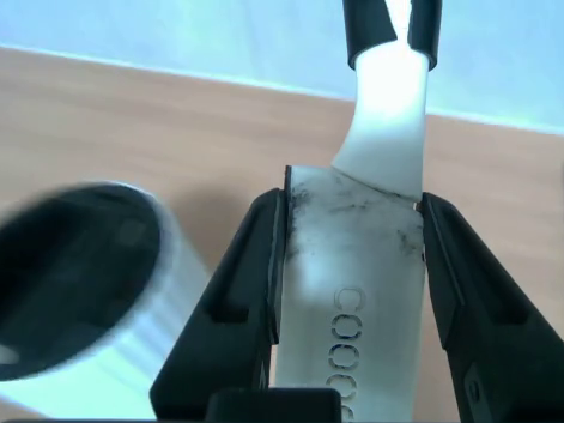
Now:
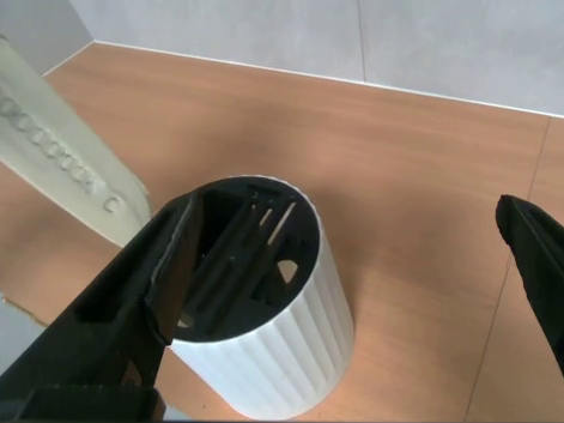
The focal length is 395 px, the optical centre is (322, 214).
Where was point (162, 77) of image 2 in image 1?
[36, 78]
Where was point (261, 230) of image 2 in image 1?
[104, 243]
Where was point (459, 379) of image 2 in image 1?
hidden
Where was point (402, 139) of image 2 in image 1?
[296, 140]
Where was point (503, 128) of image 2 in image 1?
hidden
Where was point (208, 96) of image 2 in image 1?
[90, 99]
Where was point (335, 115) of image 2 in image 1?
[229, 118]
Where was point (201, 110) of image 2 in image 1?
[82, 115]
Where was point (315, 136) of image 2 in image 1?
[207, 139]
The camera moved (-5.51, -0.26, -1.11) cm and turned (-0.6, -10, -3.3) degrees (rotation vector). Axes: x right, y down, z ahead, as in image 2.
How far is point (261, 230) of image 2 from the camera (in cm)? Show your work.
Same point in image 1: (104, 243)
Lens distortion: small
Without the rotation = (104, 243) rotated by (0.6, 10, 3.3) degrees = (186, 227)
Shift in x = 186 - 261 = -75 px
Pixels from centre = 186 - 322 = -136 px
Depth = (focal length × move right - pixels from centre × move ahead) / shift = (395 × (-5.51) - (-136) × (-1.11)) / (-75) = (-2176.45 - 150.96) / (-75) = -2327.41 / (-75) = 31.0 cm
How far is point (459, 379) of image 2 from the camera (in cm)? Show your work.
Same point in image 1: hidden, so can't triangulate
Depth by eye ≈ 41.1 cm
